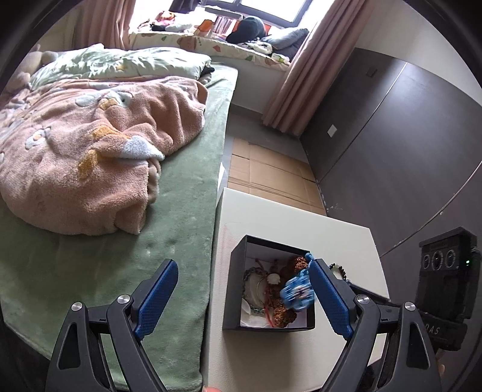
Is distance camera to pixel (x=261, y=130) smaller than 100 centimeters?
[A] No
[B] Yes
A
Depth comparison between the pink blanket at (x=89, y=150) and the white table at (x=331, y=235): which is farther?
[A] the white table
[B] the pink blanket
A
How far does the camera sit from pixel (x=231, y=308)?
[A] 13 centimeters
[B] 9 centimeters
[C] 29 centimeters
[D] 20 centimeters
D
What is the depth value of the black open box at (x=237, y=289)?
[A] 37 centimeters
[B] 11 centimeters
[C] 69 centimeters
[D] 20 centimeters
D
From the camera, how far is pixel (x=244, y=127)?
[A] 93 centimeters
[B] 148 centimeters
B
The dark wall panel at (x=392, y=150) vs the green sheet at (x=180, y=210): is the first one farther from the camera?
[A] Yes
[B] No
A
